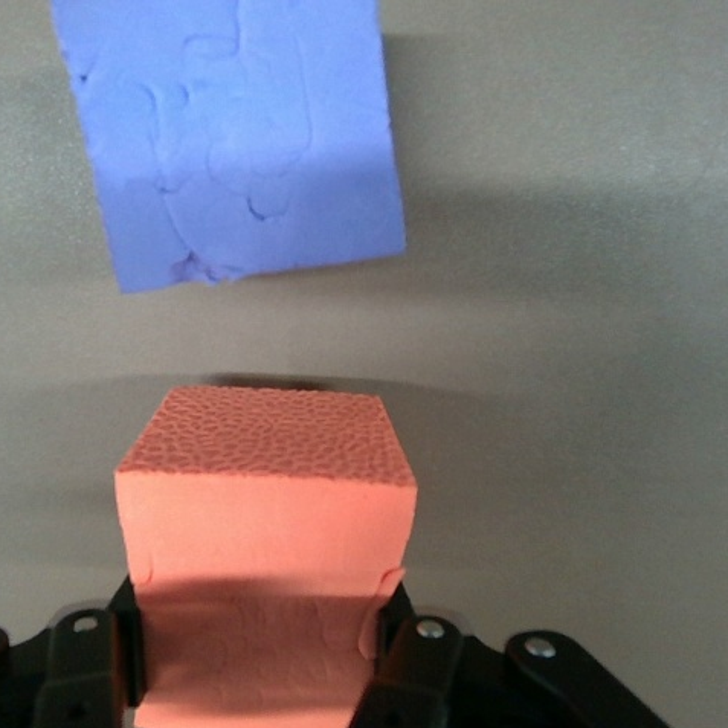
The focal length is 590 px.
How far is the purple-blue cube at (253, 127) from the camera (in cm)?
11.6
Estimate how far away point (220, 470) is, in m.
0.112
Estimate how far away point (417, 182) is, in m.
0.175
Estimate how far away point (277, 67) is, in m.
0.113
